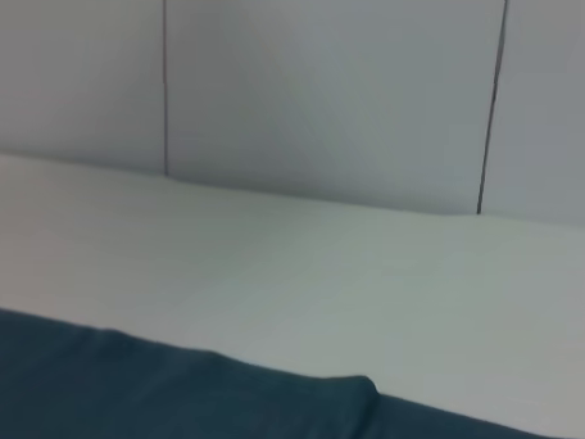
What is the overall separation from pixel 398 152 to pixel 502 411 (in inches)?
17.24

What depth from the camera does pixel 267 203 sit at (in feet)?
2.943

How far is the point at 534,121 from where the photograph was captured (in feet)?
2.677

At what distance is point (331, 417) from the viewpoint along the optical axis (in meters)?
0.456

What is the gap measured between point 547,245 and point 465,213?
0.109 metres

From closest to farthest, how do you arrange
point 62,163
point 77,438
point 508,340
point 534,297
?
1. point 77,438
2. point 508,340
3. point 534,297
4. point 62,163

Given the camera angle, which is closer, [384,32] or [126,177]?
[384,32]

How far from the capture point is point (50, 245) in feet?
2.386

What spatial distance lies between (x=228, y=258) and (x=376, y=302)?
15.4 cm

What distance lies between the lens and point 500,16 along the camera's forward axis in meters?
0.791

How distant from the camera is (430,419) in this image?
46.2 centimetres

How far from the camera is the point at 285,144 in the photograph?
0.907 metres

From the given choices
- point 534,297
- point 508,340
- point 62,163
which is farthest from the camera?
point 62,163

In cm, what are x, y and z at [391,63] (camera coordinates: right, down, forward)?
(10.7, -16.8, 83.9)

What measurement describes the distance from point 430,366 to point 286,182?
0.431 m

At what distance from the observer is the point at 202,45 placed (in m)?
0.899

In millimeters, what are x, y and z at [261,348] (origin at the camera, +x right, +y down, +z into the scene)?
(-22, 91, 546)

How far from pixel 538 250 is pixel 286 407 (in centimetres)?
40.5

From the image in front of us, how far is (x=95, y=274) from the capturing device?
0.666m

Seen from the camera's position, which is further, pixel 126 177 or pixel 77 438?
pixel 126 177

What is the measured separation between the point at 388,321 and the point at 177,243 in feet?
0.807

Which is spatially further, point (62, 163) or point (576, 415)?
point (62, 163)

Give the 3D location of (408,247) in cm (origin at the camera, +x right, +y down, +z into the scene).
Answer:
(11.6, 2.8, 77.3)
